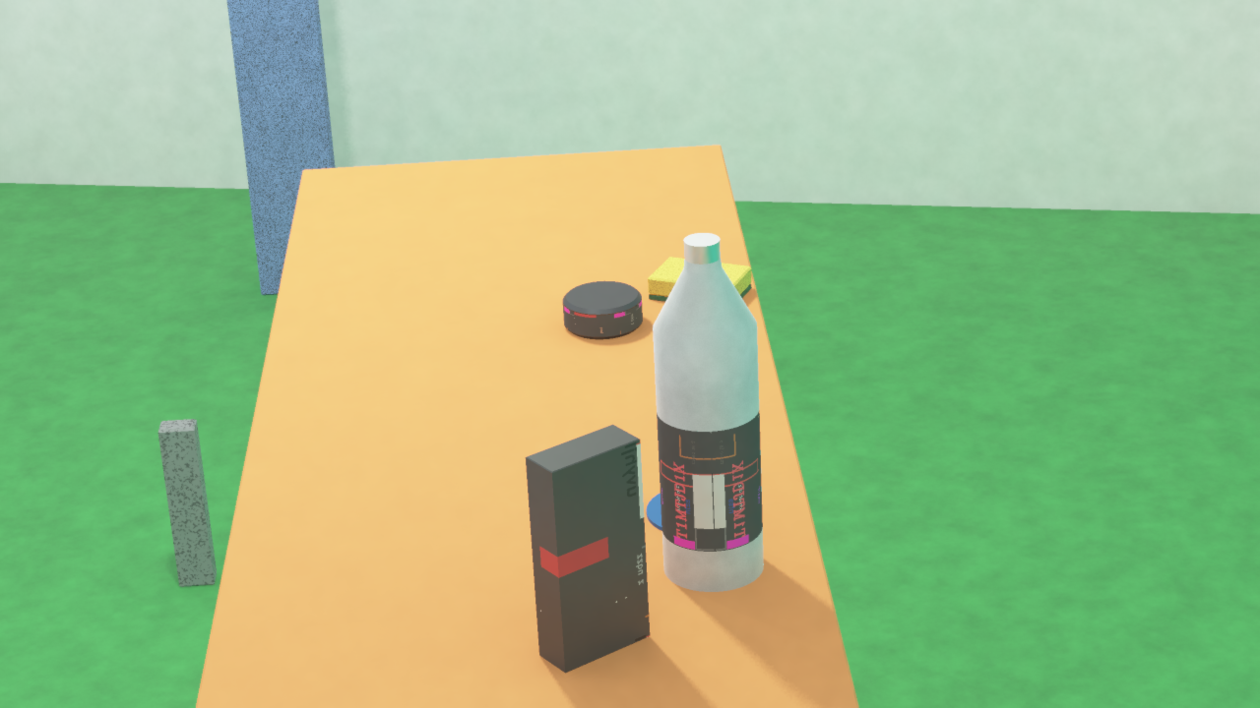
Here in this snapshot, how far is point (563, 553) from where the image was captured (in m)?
2.01

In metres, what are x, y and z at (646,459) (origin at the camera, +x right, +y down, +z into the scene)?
(0.016, 0.101, 2.393)

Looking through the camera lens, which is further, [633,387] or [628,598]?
[633,387]

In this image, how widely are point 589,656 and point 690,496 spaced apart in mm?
167

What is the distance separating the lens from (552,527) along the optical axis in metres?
2.00

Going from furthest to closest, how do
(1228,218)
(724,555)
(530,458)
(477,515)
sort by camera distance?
(1228,218) → (477,515) → (724,555) → (530,458)

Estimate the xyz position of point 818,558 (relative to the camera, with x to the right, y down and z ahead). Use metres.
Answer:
(0.166, 0.180, 2.205)

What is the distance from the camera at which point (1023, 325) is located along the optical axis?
4.90 meters

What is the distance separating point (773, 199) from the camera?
556.4 cm

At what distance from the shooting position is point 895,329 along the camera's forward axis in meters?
4.91

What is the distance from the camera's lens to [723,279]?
2.07m

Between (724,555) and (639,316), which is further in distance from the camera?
(639,316)

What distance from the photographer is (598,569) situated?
6.678 feet

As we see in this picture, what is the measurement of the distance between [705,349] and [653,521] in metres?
0.26

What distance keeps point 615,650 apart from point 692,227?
94.7 centimetres

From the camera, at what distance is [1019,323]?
4.91 metres

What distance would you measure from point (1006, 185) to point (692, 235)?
346.8 centimetres
